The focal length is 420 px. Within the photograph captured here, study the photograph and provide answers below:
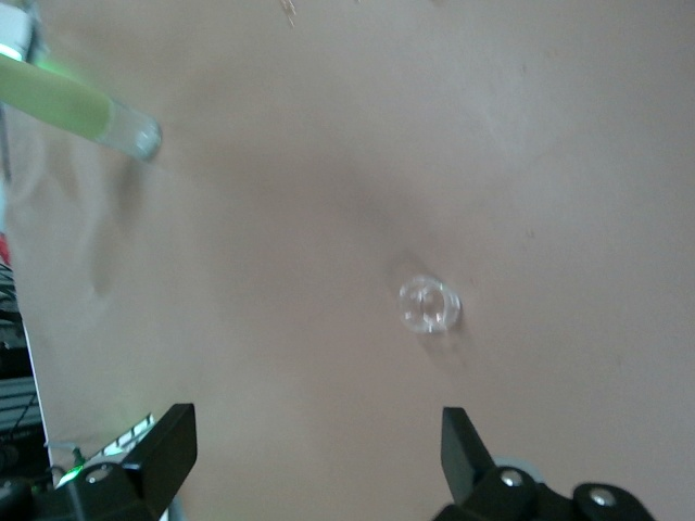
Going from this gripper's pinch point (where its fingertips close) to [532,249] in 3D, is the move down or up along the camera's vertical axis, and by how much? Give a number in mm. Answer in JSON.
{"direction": "up", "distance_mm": 72}

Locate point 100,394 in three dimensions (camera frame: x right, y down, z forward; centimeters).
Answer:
(-40.2, 21.3, 67.0)

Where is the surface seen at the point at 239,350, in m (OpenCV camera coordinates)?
(-0.144, 0.114, 0.545)

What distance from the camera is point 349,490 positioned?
446mm

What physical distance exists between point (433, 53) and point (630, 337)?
34.9cm

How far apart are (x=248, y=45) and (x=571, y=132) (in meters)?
0.466

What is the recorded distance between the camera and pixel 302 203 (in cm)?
52.7

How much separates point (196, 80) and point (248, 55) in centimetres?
10.8

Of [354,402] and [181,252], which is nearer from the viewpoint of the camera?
[354,402]

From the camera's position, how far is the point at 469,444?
0.397 feet

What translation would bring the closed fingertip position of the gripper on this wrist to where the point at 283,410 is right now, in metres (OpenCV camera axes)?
(-0.068, 0.117, 0.335)

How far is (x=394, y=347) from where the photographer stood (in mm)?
443

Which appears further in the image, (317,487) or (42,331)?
(42,331)

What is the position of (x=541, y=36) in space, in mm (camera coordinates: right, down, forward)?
(190, -225, 414)

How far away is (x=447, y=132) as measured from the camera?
0.447m

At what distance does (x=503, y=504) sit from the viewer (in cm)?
9.5

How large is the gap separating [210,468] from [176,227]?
34.4 cm

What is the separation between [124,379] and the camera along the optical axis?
64.7 cm

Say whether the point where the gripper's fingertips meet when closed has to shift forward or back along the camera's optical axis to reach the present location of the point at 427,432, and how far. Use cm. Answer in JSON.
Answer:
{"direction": "forward", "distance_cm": 25.1}

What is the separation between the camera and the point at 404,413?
1.406 feet

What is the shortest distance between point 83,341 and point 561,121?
0.777 metres

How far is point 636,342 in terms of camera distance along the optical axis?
0.343m

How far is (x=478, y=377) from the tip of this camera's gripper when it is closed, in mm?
275

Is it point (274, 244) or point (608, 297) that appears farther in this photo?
point (274, 244)

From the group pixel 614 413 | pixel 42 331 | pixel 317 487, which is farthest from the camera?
pixel 42 331

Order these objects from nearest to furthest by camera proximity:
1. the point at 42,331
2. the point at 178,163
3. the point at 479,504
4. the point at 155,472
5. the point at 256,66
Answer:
the point at 479,504
the point at 155,472
the point at 256,66
the point at 178,163
the point at 42,331

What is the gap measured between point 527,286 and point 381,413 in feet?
0.644
